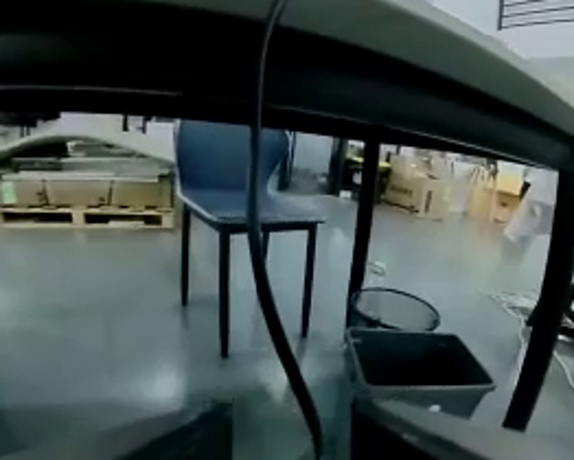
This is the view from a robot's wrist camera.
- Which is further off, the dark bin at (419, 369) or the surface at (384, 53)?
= dark bin at (419, 369)
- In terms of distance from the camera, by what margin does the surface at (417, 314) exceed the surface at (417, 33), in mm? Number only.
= 682
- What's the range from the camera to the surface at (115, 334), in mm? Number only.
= 959
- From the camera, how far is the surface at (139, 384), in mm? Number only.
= 775
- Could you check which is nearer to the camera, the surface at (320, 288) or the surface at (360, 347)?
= surface at (360, 347)
